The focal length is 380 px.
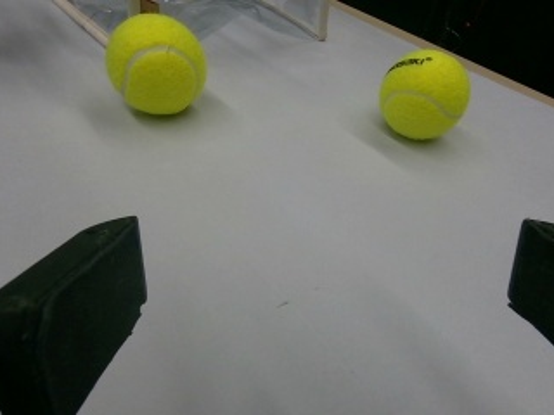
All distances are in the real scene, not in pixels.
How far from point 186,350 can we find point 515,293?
12.1cm

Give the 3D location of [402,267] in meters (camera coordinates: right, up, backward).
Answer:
(0.067, -0.032, -0.199)

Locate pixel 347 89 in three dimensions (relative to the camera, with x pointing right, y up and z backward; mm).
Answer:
(66, 112, -351)

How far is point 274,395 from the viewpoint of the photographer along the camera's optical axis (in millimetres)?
145

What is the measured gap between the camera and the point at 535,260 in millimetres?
80

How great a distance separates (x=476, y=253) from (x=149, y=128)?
8.95 inches

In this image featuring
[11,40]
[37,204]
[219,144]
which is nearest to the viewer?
[37,204]

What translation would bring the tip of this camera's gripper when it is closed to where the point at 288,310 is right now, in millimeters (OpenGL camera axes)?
(-9, -41, -61)

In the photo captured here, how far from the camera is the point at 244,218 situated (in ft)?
0.70

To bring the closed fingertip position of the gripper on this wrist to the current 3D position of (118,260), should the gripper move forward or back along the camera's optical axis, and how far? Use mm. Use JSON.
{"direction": "back", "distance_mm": 36}

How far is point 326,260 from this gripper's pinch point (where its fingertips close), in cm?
8.8

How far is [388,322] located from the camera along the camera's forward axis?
0.17m

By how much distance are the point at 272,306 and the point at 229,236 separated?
1.90 inches

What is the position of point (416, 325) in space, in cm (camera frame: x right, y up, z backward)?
(6.5, -5.6, -17.3)

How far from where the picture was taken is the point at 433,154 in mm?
284

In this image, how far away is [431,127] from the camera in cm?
26.7

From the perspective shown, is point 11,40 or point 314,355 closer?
point 314,355

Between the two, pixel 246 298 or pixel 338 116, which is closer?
pixel 246 298

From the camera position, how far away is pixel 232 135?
274 millimetres

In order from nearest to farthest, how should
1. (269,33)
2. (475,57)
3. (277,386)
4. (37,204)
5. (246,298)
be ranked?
(277,386)
(246,298)
(37,204)
(269,33)
(475,57)

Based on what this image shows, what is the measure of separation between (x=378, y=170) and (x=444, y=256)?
3.12 inches

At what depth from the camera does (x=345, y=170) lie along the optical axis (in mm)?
257

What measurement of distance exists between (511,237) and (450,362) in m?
0.11

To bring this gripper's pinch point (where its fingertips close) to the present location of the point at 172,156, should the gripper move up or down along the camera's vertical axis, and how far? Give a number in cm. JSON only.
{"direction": "up", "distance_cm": 4.0}

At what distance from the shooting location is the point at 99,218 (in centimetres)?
20.2

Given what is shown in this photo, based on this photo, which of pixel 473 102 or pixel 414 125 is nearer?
pixel 414 125

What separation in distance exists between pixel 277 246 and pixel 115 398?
0.324 ft
